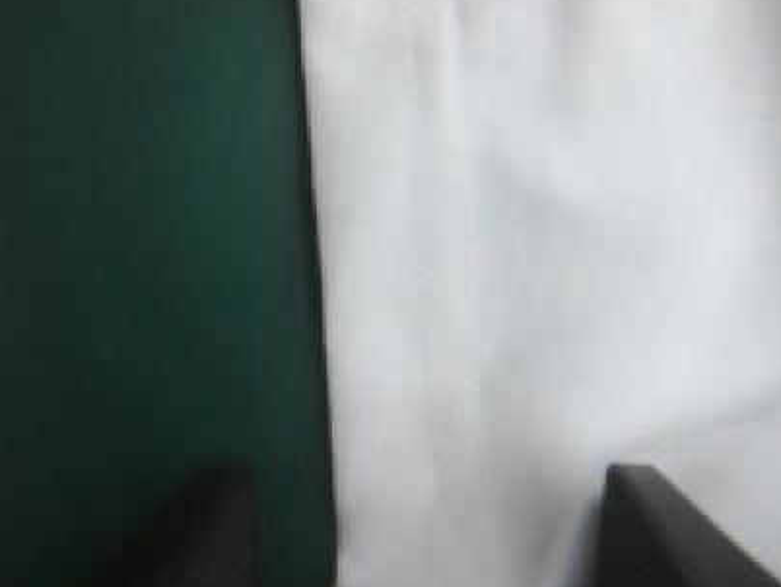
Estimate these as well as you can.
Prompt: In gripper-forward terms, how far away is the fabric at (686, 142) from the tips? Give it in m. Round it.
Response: Around 0.03 m to go.

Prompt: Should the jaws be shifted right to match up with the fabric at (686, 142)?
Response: yes

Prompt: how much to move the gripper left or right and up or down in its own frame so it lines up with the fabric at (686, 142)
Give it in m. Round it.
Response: It's 0.03 m to the right and 0.04 m up in the gripper's frame.

